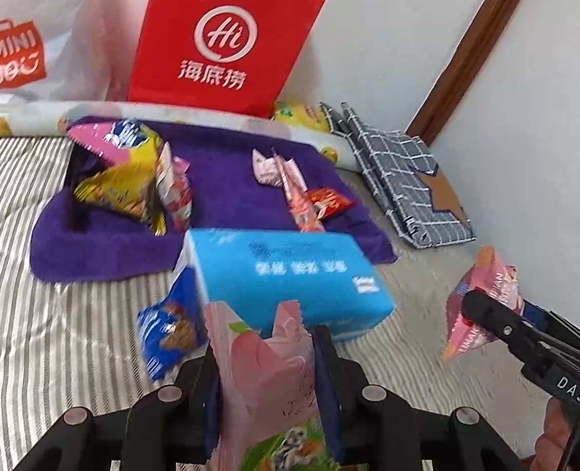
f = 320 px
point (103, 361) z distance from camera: 171 mm.
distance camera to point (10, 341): 142 mm.
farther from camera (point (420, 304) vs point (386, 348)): Point (420, 304).
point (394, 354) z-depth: 284 mm.
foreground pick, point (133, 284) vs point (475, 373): Point (133, 284).
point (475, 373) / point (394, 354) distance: 142 mm.
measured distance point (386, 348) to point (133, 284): 238 mm.
